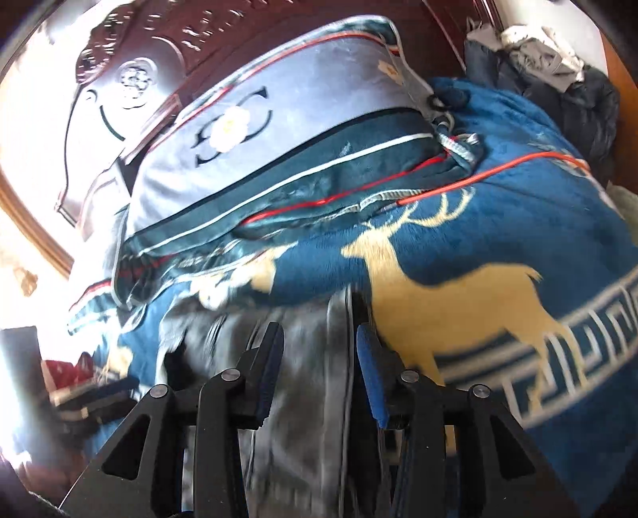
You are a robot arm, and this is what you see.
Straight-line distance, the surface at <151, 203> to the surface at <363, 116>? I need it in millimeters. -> 421 mm
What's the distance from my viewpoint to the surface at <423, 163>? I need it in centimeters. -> 23.7 cm
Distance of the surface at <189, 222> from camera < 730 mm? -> yes
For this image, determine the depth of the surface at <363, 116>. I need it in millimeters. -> 244 mm
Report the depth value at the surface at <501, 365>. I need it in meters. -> 0.121 m
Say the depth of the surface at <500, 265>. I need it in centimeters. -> 15.6 cm
